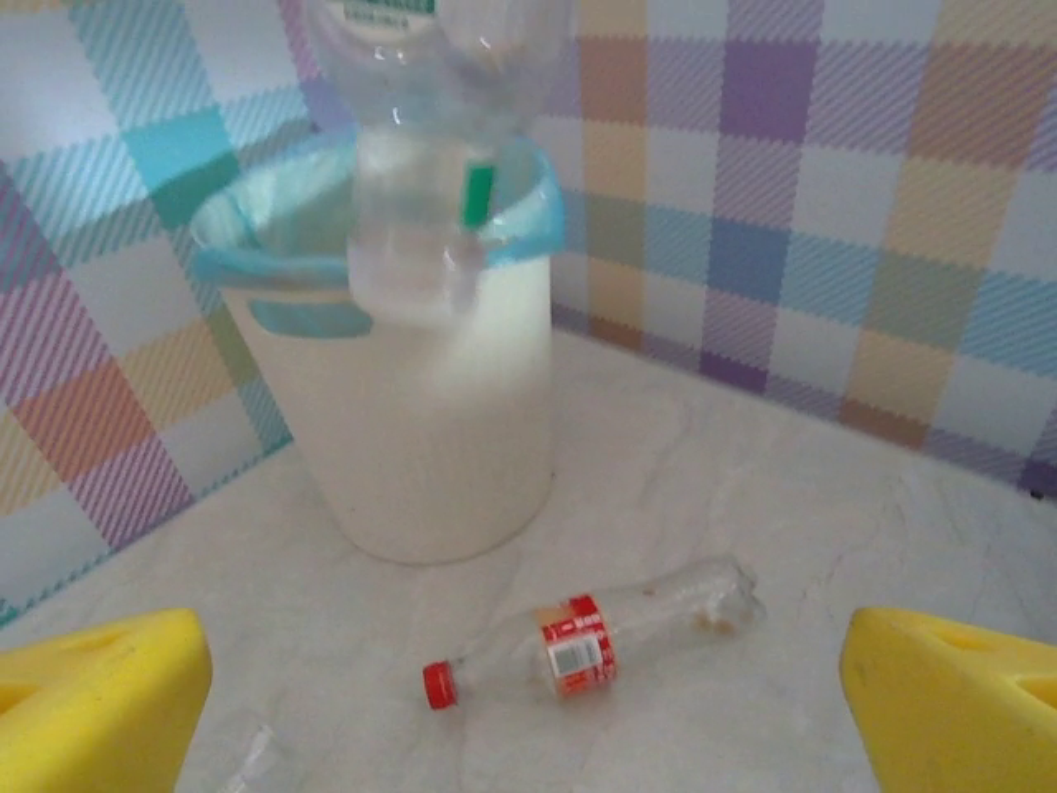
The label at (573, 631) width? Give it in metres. 0.042
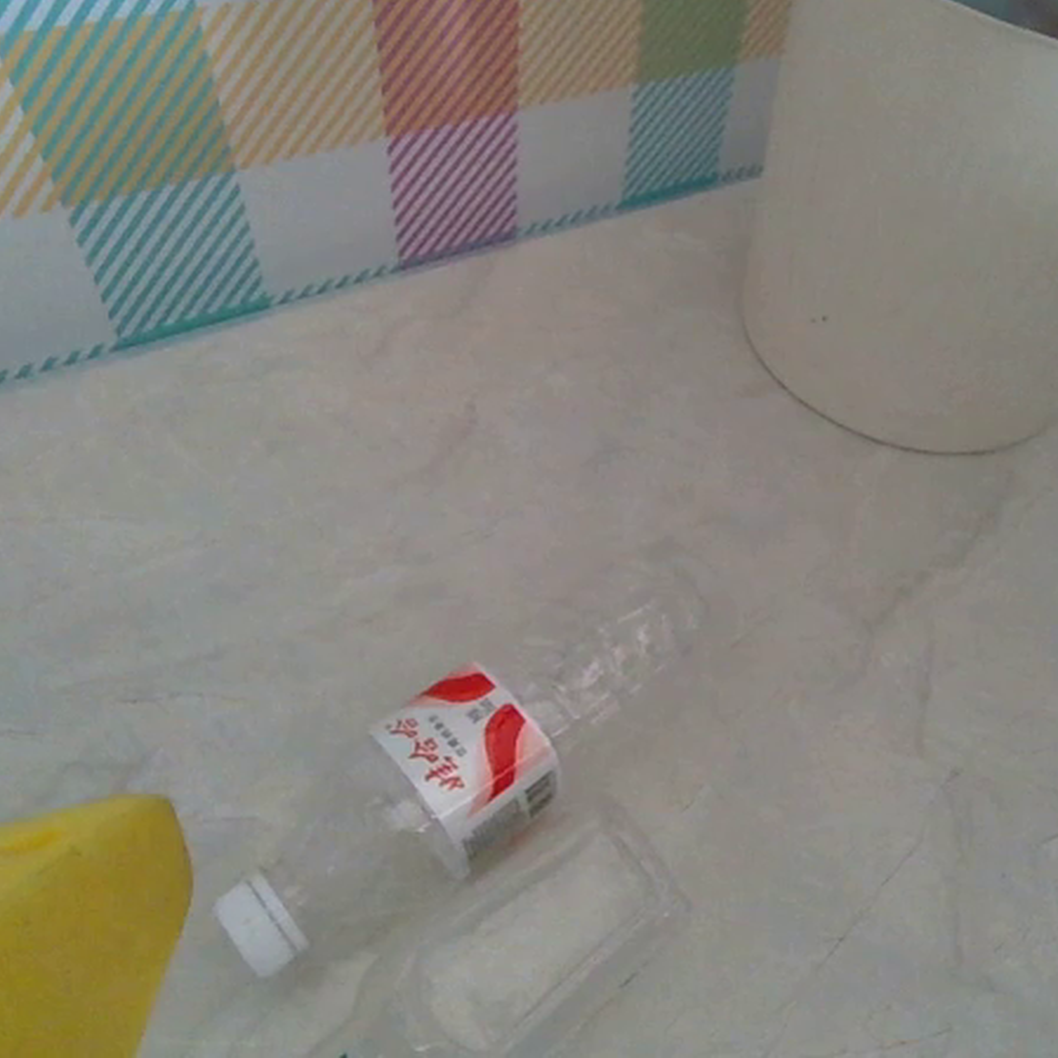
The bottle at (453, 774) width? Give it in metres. 0.063
